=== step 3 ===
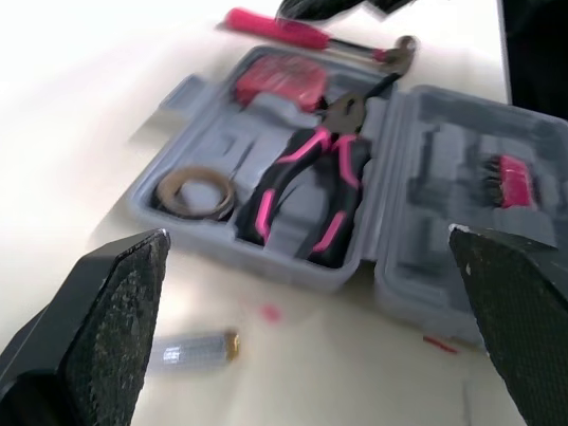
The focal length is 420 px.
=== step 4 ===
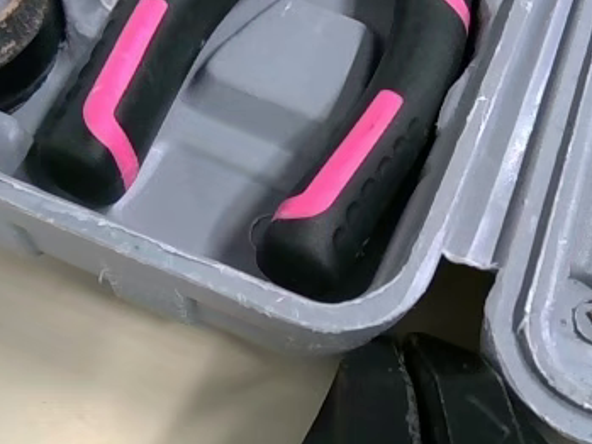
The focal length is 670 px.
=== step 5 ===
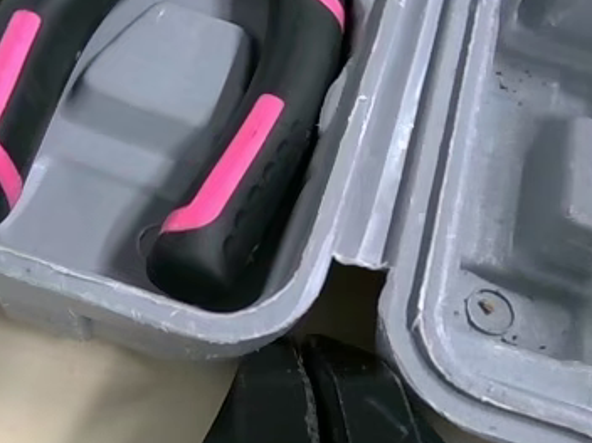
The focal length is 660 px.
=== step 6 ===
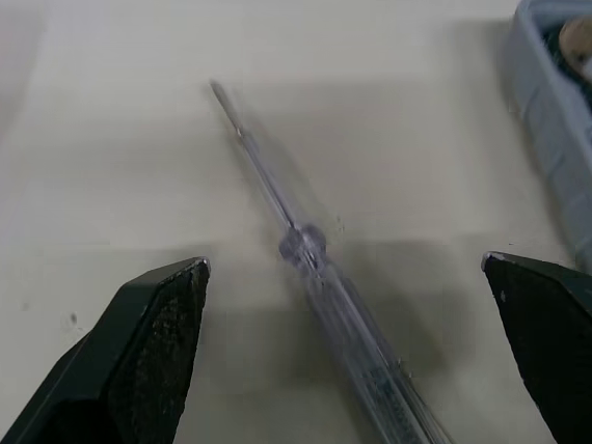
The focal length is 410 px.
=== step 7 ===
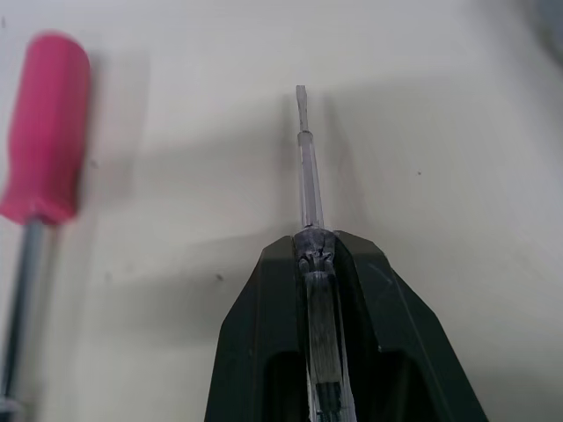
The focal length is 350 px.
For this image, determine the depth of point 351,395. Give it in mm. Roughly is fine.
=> 74
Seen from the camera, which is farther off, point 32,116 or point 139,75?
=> point 139,75
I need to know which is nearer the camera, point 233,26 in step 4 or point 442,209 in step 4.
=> point 442,209 in step 4
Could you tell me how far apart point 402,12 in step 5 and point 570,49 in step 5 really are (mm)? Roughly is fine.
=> 41
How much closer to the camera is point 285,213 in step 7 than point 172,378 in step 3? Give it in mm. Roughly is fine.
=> 54
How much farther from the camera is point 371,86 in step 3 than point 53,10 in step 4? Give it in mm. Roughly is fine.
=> 201
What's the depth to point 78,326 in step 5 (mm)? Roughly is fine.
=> 85
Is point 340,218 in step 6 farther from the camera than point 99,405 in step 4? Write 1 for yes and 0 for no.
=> 1
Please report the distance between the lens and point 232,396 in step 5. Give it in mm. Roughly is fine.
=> 78
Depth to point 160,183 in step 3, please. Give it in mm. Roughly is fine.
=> 216
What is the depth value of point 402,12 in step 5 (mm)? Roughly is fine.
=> 114
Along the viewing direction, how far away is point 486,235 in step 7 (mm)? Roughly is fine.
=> 103
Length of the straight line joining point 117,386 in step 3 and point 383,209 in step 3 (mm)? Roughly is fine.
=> 174
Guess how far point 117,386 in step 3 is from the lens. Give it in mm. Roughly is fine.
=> 70
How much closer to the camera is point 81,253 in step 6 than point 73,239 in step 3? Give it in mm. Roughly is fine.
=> 88
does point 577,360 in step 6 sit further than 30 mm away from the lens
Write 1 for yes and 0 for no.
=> 1
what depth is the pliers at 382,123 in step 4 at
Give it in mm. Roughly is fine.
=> 95
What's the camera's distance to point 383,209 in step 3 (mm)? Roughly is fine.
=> 221
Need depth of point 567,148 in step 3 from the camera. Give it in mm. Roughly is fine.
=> 284
